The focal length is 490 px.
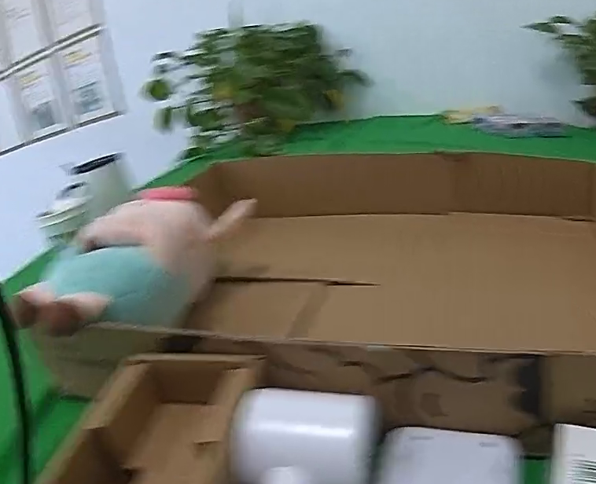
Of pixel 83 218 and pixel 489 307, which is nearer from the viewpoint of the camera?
pixel 489 307

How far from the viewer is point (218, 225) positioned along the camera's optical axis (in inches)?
16.48

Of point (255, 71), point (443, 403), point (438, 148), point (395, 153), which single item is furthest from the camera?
point (255, 71)

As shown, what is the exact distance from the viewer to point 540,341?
308 millimetres

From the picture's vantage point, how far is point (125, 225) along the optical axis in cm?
36.0

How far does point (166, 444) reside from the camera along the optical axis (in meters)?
0.240

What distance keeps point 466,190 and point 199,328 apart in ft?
1.106

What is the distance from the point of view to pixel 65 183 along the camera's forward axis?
1.794 meters

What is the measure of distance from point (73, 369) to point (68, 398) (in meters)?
0.034

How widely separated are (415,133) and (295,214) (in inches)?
21.23

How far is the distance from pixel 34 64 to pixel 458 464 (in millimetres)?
1964

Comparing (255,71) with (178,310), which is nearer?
(178,310)

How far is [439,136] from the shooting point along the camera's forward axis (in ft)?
3.266

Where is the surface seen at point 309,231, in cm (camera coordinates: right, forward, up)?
(1.3, 55.2, 1.2)

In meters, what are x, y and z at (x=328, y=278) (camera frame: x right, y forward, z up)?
(0.027, 0.435, -0.033)

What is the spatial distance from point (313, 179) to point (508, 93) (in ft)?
2.903

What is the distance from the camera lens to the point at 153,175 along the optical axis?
5.419 feet

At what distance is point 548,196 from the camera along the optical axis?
0.502 metres

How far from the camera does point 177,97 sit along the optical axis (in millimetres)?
1362

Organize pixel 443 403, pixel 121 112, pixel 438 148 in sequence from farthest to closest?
pixel 121 112 > pixel 438 148 > pixel 443 403

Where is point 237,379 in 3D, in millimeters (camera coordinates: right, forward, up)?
(-31, 237, -69)

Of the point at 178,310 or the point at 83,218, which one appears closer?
the point at 178,310

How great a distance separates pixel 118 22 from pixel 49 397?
1.481 meters
